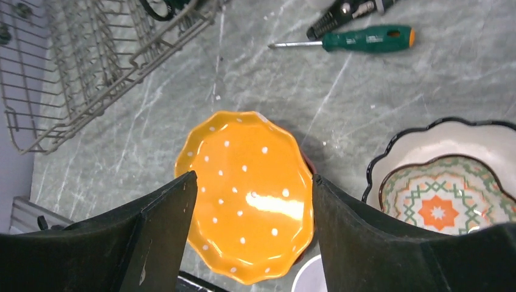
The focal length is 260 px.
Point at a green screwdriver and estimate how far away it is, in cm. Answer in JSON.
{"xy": [391, 38], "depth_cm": 24.6}
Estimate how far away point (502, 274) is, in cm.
3.4
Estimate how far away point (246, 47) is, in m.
0.352
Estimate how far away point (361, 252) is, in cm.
7.2
